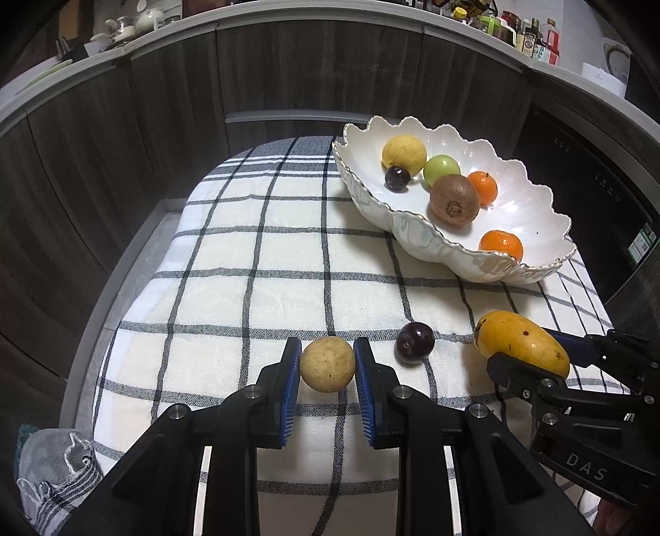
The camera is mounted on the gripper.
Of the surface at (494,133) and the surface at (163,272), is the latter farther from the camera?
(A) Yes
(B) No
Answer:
(B)
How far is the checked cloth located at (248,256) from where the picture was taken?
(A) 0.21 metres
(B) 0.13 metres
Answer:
(A)
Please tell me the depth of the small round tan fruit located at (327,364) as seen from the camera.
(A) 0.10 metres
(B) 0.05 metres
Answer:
(A)
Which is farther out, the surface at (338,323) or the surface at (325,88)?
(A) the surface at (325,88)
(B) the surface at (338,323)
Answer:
(A)
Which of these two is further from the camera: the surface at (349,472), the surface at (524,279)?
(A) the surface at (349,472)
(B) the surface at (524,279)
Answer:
(B)
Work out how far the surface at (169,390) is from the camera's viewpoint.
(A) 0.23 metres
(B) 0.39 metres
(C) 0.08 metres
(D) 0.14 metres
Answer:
(D)
